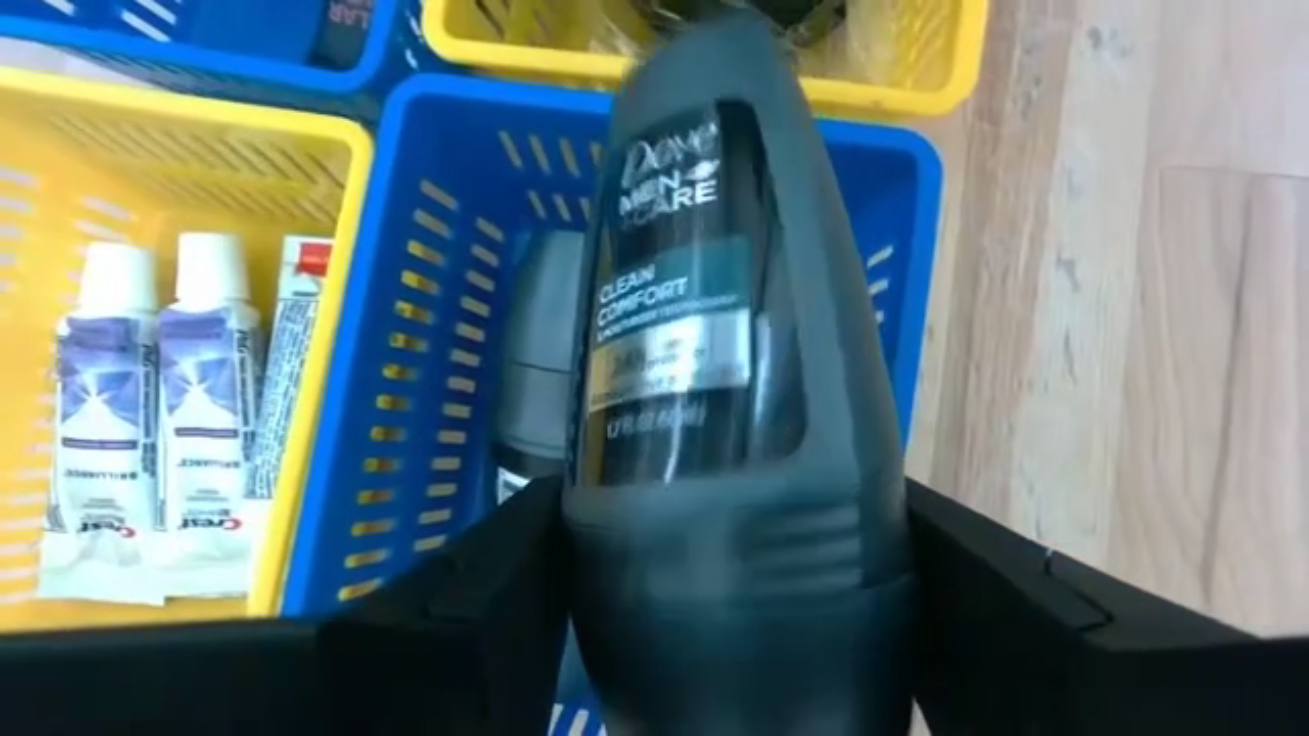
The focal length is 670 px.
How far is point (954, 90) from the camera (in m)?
0.127
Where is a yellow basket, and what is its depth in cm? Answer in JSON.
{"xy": [133, 164], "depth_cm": 16.8}
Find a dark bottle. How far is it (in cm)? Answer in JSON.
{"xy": [733, 499], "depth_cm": 7.4}
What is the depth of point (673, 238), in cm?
8.4
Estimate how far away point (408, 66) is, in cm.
14.5
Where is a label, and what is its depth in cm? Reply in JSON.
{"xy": [107, 483], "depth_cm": 18.0}
